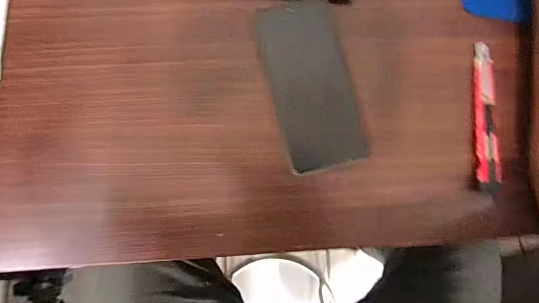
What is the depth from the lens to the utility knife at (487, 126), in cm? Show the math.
Opposite edges: (482, 41), (489, 193)
Real size across the line of sight ≈ 14.7 cm
Apparent size = √((489 - 482)² + (193 - 41)²) = 152 px
Focal length ≈ 330 px
Distance from the camera = focal length · real size / apparent size = 330 · 14.7 / 152 = 31.9 cm
